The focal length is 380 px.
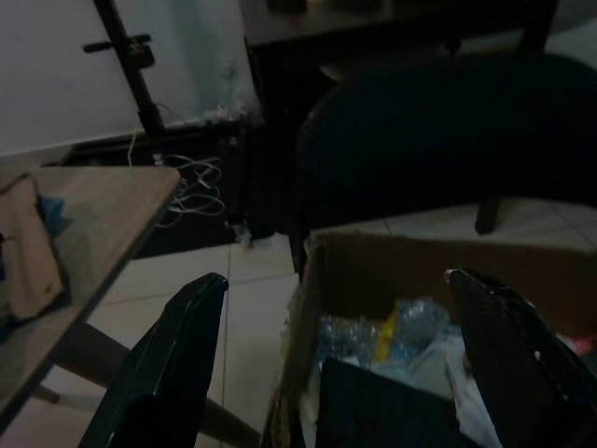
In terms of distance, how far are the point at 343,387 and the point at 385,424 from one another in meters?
0.055

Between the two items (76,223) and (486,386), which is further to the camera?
(76,223)

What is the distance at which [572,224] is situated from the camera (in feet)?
4.088

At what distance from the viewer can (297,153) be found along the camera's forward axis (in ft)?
1.836

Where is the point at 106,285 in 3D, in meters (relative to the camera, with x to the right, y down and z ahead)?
(-0.145, 0.045, 0.283)

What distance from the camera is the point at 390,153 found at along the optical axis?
0.538 metres

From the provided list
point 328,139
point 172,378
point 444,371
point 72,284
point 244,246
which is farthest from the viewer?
point 244,246

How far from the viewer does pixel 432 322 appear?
51.2 centimetres

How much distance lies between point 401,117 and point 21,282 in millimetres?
457

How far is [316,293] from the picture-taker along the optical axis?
20.32 inches

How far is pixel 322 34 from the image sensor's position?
32.80 inches

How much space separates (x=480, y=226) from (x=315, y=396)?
3.281ft

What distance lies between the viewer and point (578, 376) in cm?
6.7

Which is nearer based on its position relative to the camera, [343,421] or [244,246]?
[343,421]

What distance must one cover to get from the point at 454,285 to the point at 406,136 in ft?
1.484

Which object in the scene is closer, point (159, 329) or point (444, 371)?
point (159, 329)

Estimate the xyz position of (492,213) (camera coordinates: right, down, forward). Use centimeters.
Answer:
(60.1, -3.5, 121.9)

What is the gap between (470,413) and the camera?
40.3cm

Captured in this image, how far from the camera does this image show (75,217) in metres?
0.352

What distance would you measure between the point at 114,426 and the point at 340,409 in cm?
38.1

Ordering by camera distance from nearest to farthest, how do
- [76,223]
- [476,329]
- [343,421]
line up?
[476,329] < [76,223] < [343,421]

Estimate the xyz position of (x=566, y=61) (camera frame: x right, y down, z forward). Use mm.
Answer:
(329, -204, 480)

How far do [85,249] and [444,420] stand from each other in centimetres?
39.1
